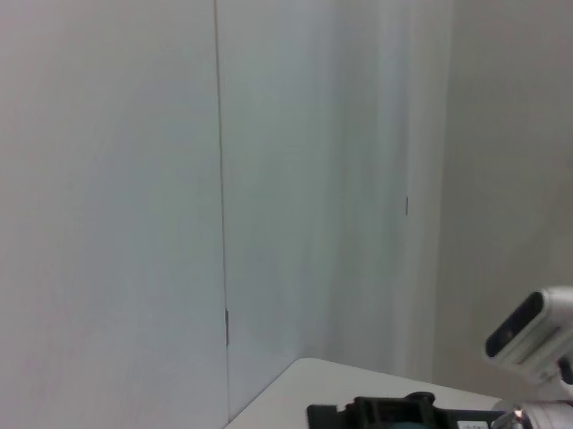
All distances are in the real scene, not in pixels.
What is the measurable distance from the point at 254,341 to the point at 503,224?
1.14m

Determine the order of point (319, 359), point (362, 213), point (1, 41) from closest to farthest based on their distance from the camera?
point (1, 41)
point (319, 359)
point (362, 213)

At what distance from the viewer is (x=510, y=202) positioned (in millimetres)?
1709

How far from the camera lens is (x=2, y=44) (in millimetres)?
416

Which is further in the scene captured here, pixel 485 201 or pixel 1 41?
pixel 485 201

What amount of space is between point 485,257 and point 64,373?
1.47 meters

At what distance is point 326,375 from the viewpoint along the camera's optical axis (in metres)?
0.89

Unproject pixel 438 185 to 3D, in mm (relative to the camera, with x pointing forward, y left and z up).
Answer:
(1676, -412, 79)

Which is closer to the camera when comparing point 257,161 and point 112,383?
point 112,383

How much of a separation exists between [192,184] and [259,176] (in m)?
0.14

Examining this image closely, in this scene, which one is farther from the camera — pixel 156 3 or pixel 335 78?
pixel 335 78

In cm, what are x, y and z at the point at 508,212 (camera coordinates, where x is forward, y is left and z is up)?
(171.7, -61.3, 0.5)

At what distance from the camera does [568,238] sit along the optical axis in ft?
5.49

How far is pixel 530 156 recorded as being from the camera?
1.67 metres

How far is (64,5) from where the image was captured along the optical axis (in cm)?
46.0

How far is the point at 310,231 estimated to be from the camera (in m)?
0.92

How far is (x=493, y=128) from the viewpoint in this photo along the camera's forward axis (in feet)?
5.54

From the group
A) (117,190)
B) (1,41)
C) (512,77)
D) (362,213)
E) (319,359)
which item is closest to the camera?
(1,41)

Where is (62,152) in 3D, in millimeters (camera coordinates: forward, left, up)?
(472, 174, 48)

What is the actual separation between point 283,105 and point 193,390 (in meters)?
0.38

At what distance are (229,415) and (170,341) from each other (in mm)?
185

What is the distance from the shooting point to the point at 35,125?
0.45 metres

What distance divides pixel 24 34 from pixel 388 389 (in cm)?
64.4
